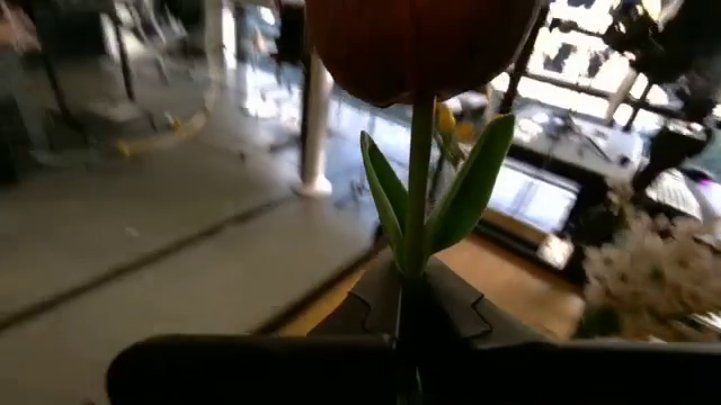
Input: Would you say the surface at (x=76, y=125) sits under 1 meter away from the camera?
Output: No.
Input: From this vantage point, how far off is the surface at (x=266, y=290) (m)? Leave out the unit.
Output: 1.80
Input: Of the surface at (x=46, y=154) and the surface at (x=138, y=257), which is a longer way from the camera?
Output: surface at (x=46, y=154)
Input: how far away is the surface at (x=3, y=216) from the camera in this shot
(Unit: m) Leave out the unit.
Output: 1.92
Input: From the camera, how far is the surface at (x=248, y=257) (m)? Leave out the unit.
Output: 1.97
Input: If I'm looking through this camera, how far away is the surface at (x=212, y=294) (m)? Leave out the unit.
Output: 1.72
Input: How long would a straight line from the surface at (x=212, y=294) to the surface at (x=266, y=290) be (m)? Leave out the unit.
Output: 0.25
